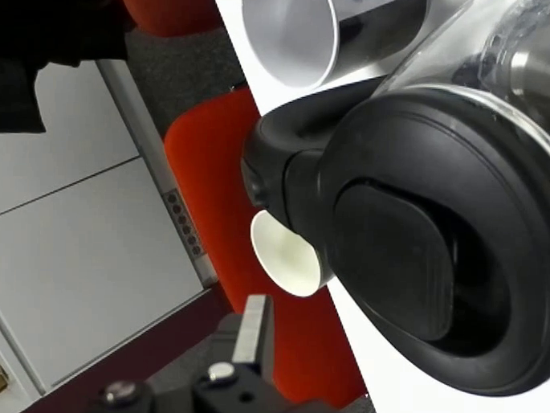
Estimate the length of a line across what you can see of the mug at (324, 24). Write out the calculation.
True size ~ 12.4 cm
Endpoints: (245, 24), (421, 24)
Apparent size = 421 - 245 = 176 px
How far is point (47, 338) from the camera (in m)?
1.88
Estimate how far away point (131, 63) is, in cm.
208.5
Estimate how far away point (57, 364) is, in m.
1.90
